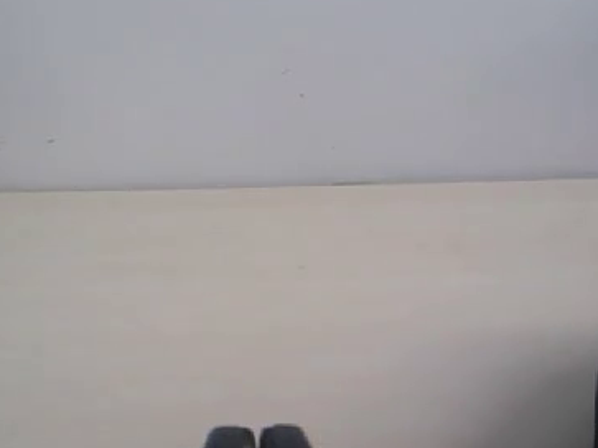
the camera and the point at column 163, row 272 more than 1400 mm apart? No.
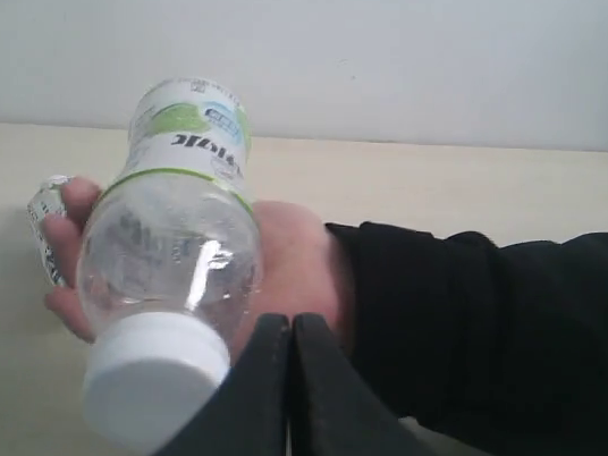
the camera and the point at column 27, row 368 more than 770 mm apart? No.
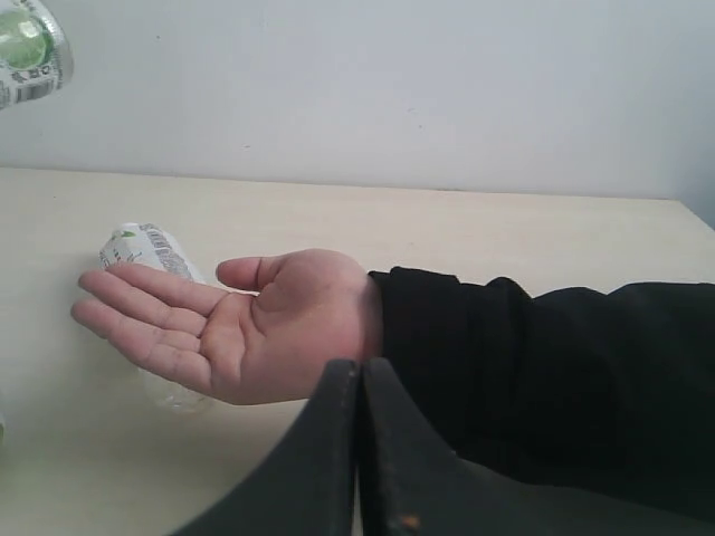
the camera and the point at column 274, row 442 more than 500 mm apart? No.
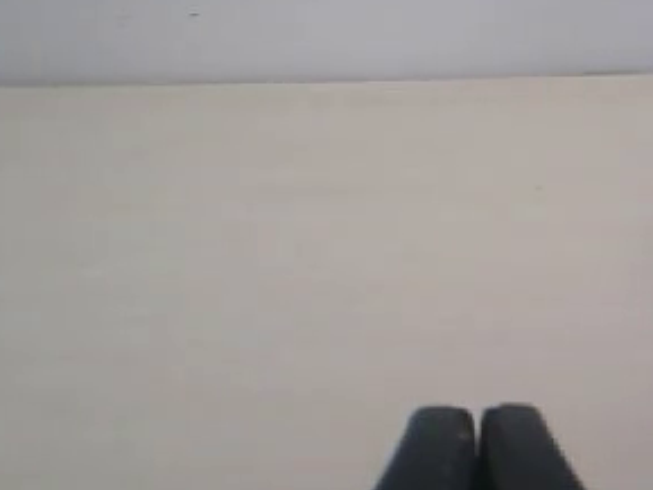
the camera and the point at column 272, row 12 more than 1000 mm apart? No.
